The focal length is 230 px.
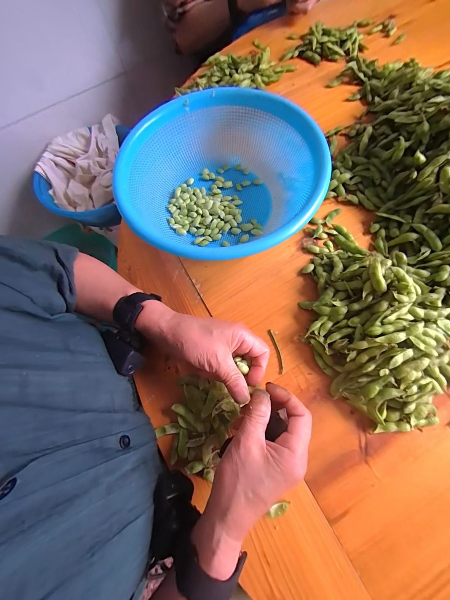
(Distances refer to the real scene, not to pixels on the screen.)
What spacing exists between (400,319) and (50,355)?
1.243 ft

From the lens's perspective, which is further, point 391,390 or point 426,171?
point 426,171

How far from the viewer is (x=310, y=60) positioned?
498 millimetres

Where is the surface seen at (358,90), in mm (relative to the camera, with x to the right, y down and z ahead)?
(266, -419, 457)

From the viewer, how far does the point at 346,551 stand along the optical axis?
246 millimetres

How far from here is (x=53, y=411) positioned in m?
0.19

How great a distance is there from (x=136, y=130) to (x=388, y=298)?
0.41 meters

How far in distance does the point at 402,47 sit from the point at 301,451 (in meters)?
0.81

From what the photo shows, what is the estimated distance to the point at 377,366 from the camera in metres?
0.27

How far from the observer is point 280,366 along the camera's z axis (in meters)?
0.31

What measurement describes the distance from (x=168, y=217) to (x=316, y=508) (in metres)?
0.44

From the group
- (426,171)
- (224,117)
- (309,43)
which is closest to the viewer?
(426,171)

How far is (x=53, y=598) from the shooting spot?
0.476 ft

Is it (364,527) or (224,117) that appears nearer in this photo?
(364,527)

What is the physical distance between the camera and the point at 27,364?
193 mm

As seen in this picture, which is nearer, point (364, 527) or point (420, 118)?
point (364, 527)

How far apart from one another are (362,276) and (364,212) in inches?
5.75

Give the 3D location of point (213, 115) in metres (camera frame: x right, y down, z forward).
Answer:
(-0.019, -0.300, 0.371)

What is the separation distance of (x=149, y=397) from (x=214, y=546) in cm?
17.2

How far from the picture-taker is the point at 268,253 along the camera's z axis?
36.2cm

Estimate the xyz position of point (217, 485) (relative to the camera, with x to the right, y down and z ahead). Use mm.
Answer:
(-7, 160, 198)

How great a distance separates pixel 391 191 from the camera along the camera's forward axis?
0.36 m

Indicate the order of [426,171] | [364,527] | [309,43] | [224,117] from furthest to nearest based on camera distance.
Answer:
[309,43], [224,117], [426,171], [364,527]
